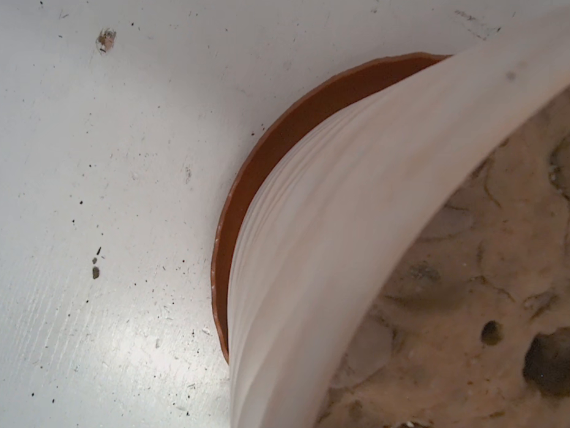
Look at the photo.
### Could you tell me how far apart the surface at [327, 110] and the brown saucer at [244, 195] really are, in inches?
~2.1 inches

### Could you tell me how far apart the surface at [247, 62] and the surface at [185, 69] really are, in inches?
~1.2 inches

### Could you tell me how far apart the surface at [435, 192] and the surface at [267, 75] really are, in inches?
~5.8 inches

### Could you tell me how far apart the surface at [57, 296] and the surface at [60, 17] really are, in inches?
~5.0 inches

